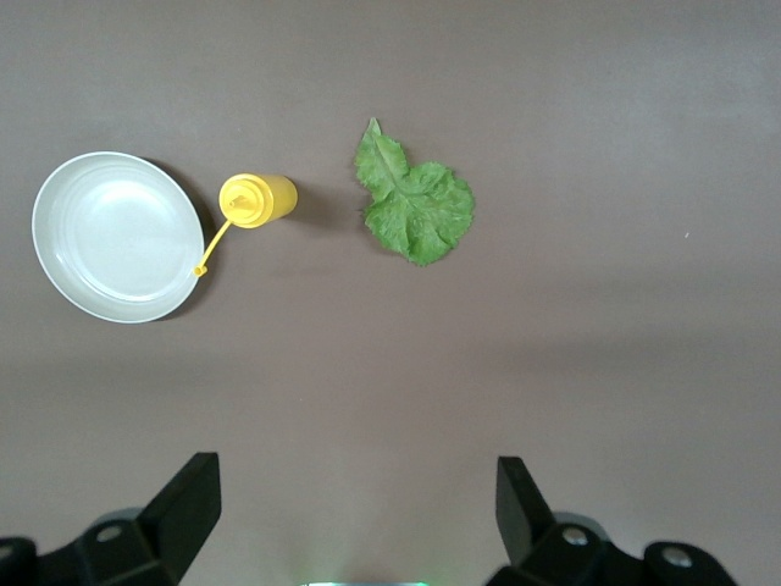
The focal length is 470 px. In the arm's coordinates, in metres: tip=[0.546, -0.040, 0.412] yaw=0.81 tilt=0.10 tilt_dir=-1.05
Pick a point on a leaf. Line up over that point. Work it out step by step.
Leaf: pixel (419, 213)
Going straight down, the gripper lands at: (390, 273)
Offset right in the picture ≈ 0.034 m
Offset up in the picture ≈ 0.071 m
Picture right, in the arm's axes = (cos(yaw), sin(yaw)) = (cos(0.81), sin(0.81)) = (0.689, 0.724)
Picture up, in the arm's axes = (-sin(yaw), cos(yaw)) = (-0.724, 0.689)
Move = offset right × picture right + offset up × picture up = 0.034 × (0.689, 0.724) + 0.071 × (-0.724, 0.689) = (-0.028, 0.074) m
Target = tip + move = (0.546, -0.040) + (-0.028, 0.074) = (0.518, 0.034) m
Length of the move = √((-0.028)² + 0.074²) = 0.079 m
Already lined up (within 0.02 m)? 0.079 ≥ 0.02, so no
